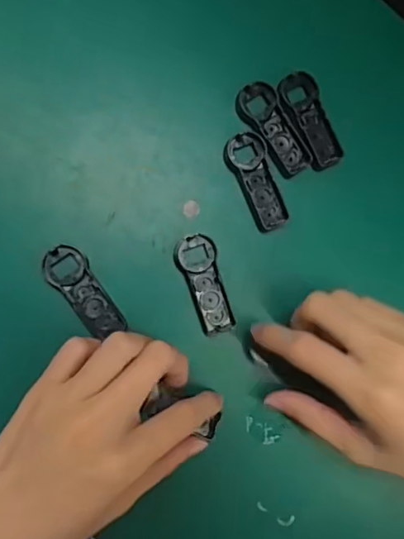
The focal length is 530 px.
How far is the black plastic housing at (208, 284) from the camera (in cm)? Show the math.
Edges: (189, 235), (220, 332)
Real size ≈ 5.6 cm
Size in the image = √((220 − 189)² + (332 − 235)²) = 102 px
Depth = focal length × real size / size in the image = 530 × 5.6 / 102 = 29.1 cm
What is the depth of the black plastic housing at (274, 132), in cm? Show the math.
Edges: (246, 84), (296, 175)
Real size ≈ 5.8 cm
Size in the image = √((296 − 246)² + (175 − 84)²) = 104 px
Depth = focal length × real size / size in the image = 530 × 5.8 / 104 = 29.6 cm
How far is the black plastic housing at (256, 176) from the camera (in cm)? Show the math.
Edges: (235, 135), (280, 227)
Real size ≈ 5.8 cm
Size in the image = √((280 − 235)² + (227 − 135)²) = 102 px
Depth = focal length × real size / size in the image = 530 × 5.8 / 102 = 30.1 cm
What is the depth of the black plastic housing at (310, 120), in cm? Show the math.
Edges: (290, 73), (327, 168)
Real size ≈ 5.8 cm
Size in the image = √((327 − 290)² + (168 − 73)²) = 102 px
Depth = focal length × real size / size in the image = 530 × 5.8 / 102 = 30.1 cm
